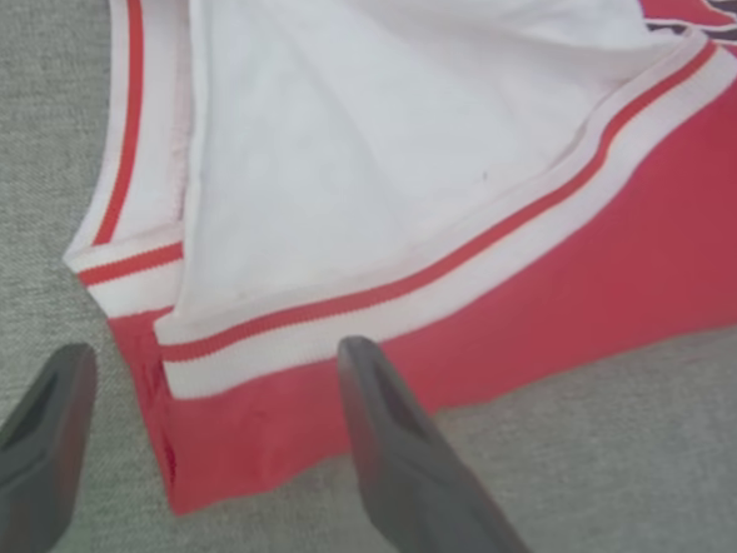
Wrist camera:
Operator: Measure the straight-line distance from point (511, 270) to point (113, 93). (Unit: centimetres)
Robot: about 10.6cm
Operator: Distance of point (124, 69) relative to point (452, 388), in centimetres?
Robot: about 11.2cm
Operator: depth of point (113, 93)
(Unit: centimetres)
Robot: about 14.7cm
